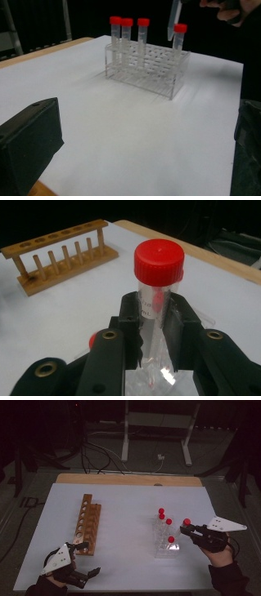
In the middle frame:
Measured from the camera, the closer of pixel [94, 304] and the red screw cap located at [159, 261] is the red screw cap located at [159, 261].
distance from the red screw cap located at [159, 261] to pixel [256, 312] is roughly 35 centimetres
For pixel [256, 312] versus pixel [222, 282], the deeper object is pixel [222, 282].
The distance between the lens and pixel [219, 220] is 169 centimetres.
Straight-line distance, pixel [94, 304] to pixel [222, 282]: 28 centimetres.
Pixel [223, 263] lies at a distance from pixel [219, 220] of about 151 centimetres.
